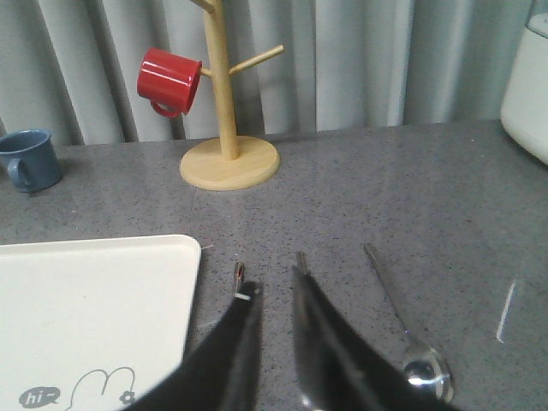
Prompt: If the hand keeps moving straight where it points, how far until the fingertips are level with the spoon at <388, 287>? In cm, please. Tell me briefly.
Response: Something like 25.7 cm.

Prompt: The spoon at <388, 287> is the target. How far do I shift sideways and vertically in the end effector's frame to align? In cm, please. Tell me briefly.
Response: The gripper should go 10.9 cm right and 15.7 cm down.

